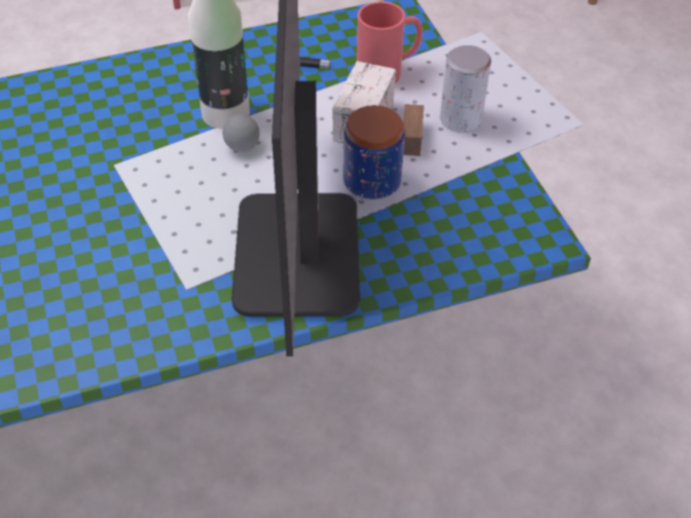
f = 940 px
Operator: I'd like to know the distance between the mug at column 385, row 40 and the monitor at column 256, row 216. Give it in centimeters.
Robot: The distance from the mug at column 385, row 40 to the monitor at column 256, row 216 is 36 cm.
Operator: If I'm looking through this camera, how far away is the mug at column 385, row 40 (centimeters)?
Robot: The depth of the mug at column 385, row 40 is 146 cm.
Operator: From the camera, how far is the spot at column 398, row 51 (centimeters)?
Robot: Looking through the camera, the spot at column 398, row 51 is about 149 cm away.
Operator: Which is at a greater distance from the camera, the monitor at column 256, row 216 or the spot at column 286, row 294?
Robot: Depth comparison of the monitor at column 256, row 216 and the spot at column 286, row 294: the farther is the monitor at column 256, row 216.
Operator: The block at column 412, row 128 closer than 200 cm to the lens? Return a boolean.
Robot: true
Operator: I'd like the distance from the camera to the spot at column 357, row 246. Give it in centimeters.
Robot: The spot at column 357, row 246 is at a depth of 129 cm.
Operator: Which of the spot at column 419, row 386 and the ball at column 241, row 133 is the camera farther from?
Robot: Seen from the camera, of the spot at column 419, row 386 and the ball at column 241, row 133 the further one is the spot at column 419, row 386.
